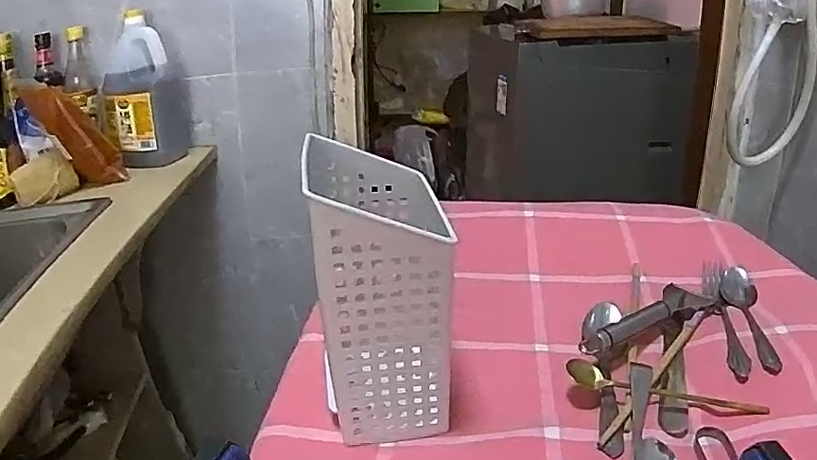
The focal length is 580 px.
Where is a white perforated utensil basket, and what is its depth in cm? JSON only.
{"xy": [386, 240], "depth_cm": 28.7}
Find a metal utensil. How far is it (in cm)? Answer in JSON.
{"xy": [738, 361], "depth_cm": 42.0}
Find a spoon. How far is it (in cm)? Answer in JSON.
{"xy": [738, 288], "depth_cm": 50.8}
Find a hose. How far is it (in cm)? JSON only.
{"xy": [811, 27], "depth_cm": 79.8}
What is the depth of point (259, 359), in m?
1.10
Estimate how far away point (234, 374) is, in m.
1.10
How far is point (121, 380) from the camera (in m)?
0.89
